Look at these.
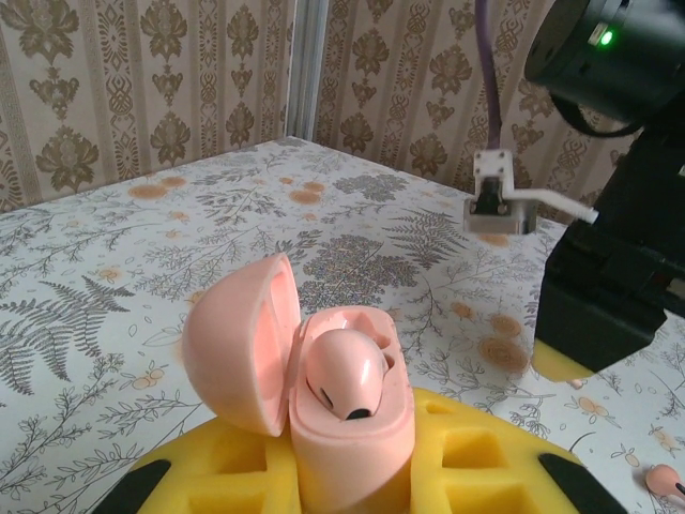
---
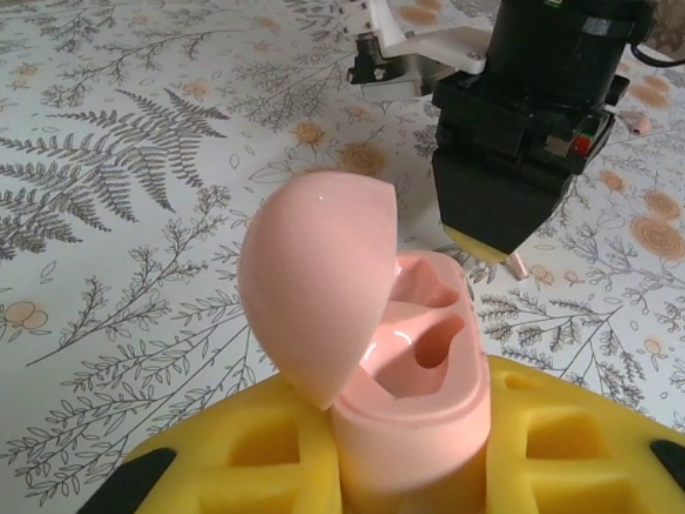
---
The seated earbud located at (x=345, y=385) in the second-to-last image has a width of 1.3 cm.
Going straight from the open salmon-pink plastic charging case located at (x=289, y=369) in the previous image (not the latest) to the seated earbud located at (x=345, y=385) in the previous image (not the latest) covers 1.6 cm.
